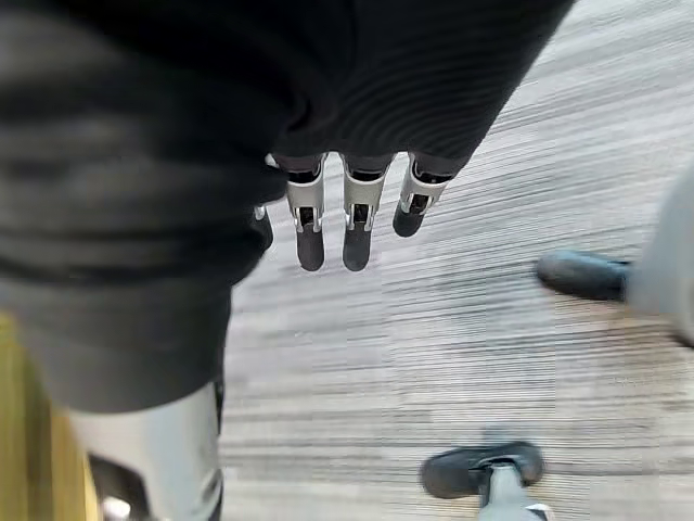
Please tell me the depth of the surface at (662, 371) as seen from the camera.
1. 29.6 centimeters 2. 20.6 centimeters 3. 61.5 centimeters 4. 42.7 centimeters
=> 4
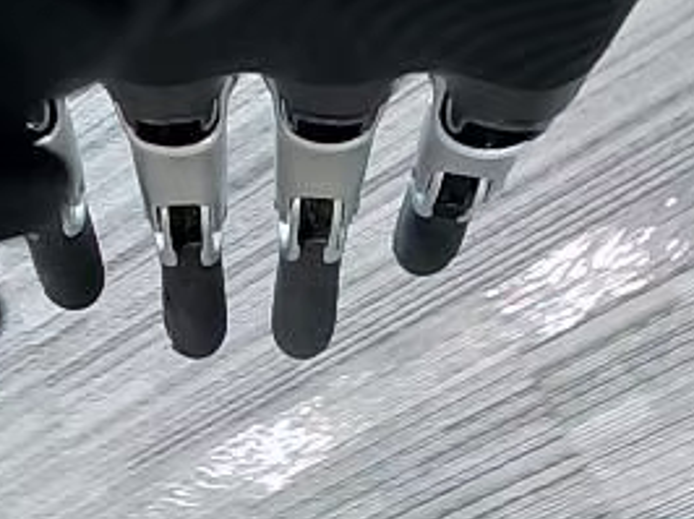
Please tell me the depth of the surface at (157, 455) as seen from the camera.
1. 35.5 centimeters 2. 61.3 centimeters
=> 2
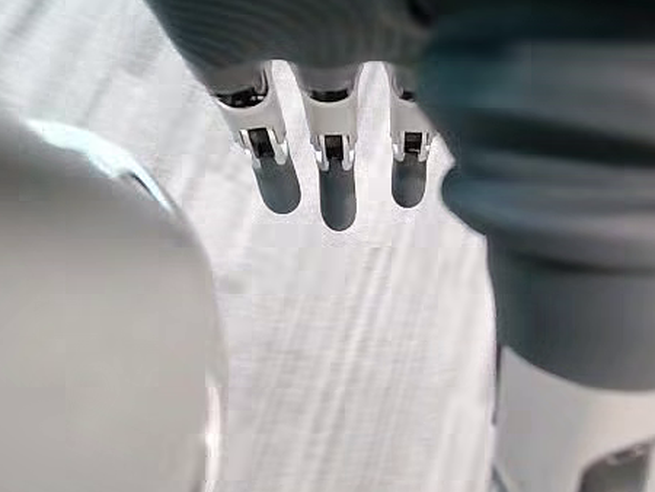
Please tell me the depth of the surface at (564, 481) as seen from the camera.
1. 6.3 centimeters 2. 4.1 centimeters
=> 1
